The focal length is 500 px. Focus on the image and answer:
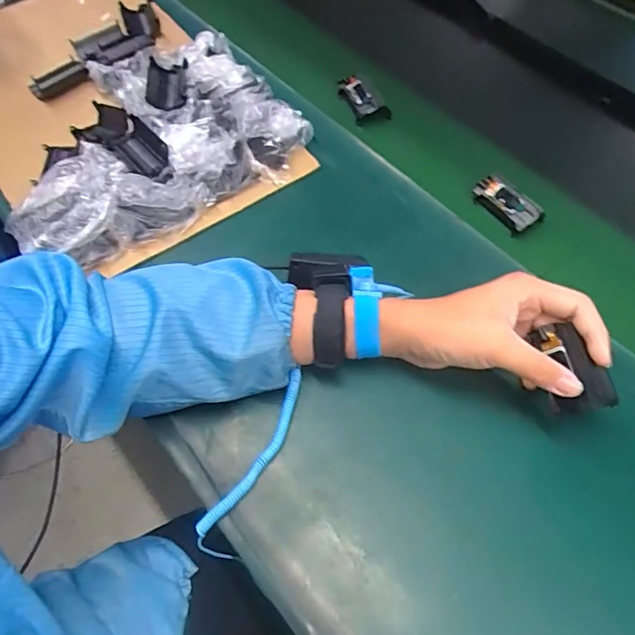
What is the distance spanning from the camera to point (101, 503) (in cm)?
105.6

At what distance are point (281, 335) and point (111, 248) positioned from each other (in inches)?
8.69

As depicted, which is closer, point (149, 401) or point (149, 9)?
point (149, 401)

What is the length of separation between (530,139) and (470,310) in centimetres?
45.2

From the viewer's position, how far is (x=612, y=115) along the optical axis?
63.8 centimetres

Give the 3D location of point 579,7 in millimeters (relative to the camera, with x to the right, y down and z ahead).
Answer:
(545, -645, 1041)

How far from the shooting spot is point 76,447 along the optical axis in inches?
42.92

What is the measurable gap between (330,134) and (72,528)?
941 millimetres

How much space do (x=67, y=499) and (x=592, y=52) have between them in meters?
1.527

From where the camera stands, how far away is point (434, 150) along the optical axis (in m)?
0.624

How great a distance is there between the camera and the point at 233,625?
0.539 meters

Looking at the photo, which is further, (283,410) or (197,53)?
(197,53)

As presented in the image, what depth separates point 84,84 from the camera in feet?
2.007

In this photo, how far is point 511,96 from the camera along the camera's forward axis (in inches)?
27.88

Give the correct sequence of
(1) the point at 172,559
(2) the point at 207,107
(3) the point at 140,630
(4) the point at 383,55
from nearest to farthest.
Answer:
(3) the point at 140,630
(1) the point at 172,559
(2) the point at 207,107
(4) the point at 383,55

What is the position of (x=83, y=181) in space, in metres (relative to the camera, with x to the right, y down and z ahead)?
(-0.240, -0.140, 0.513)

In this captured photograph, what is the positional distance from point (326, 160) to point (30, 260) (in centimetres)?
32.9

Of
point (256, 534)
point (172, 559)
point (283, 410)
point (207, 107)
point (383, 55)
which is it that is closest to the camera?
point (256, 534)

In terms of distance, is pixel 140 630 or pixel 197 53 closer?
pixel 140 630

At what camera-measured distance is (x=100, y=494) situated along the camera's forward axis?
1063 millimetres

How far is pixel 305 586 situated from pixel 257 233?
0.327m

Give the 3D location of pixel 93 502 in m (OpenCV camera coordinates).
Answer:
(-0.474, 0.391, 1.055)

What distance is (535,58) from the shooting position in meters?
0.673
